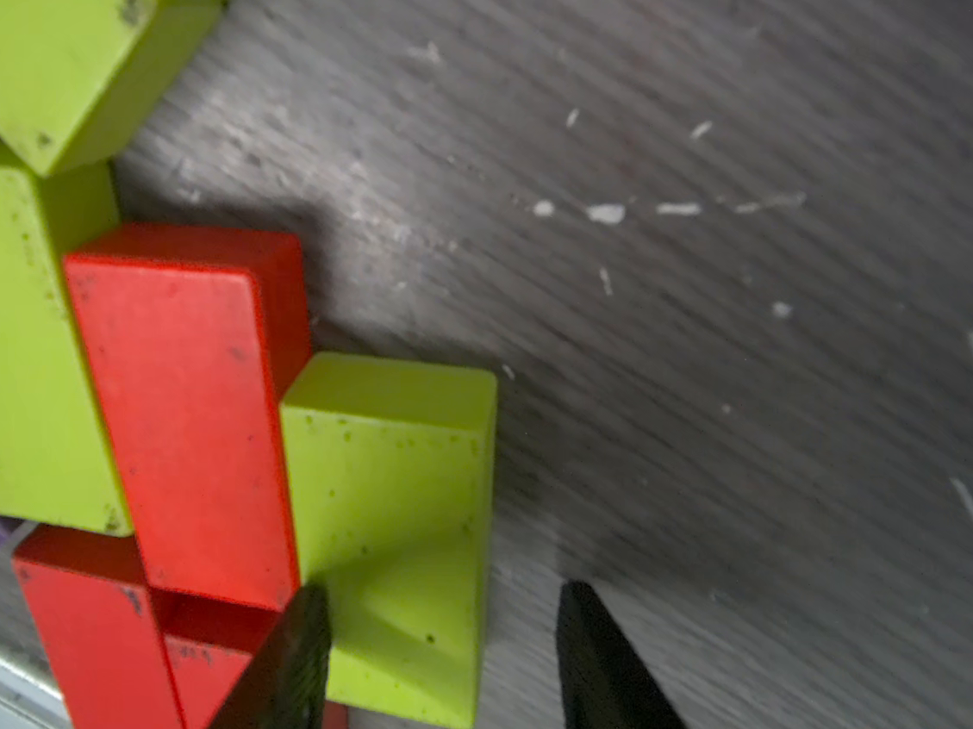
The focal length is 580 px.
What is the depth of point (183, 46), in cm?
7.4
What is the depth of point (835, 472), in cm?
8.2
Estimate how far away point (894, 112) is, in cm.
6.4
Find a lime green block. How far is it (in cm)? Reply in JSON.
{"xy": [389, 428], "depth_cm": 7.8}
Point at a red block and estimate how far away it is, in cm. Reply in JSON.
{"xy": [187, 299], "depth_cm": 7.5}
